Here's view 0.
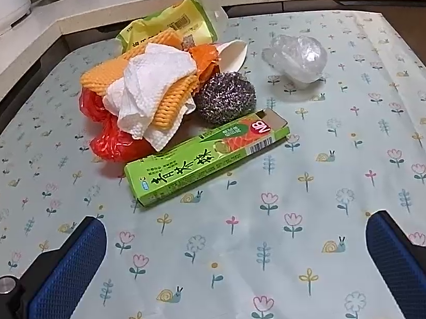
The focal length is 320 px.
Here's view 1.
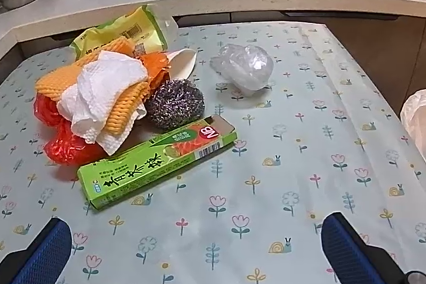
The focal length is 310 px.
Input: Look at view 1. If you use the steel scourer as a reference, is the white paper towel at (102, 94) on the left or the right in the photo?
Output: left
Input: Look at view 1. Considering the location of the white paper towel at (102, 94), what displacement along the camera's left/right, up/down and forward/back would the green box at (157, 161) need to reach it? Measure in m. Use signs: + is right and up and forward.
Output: [-0.057, 0.066, 0.001]
